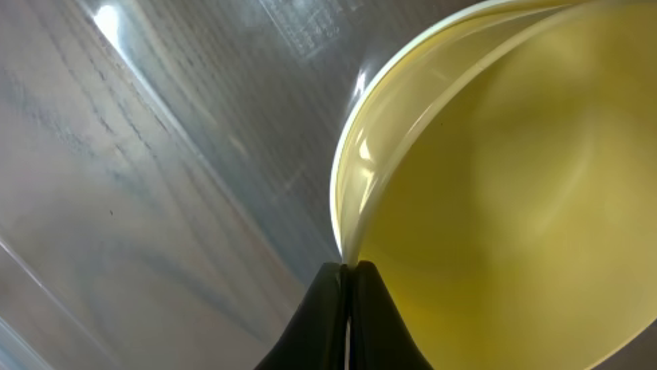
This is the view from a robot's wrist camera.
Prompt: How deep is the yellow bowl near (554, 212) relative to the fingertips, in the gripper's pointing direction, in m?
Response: Along the tool axis, the yellow bowl near (554, 212) sits beyond the tool tip by 0.067 metres.

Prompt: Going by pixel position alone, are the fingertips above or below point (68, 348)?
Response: In the picture, the fingertips are above point (68, 348).

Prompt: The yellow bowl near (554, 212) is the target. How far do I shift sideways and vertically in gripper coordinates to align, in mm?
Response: The in-plane displacement from the gripper axis to the yellow bowl near (554, 212) amounts to 80 millimetres to the right and 23 millimetres down.

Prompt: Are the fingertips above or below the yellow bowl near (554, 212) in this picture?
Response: The fingertips appear below the yellow bowl near (554, 212) in the picture.

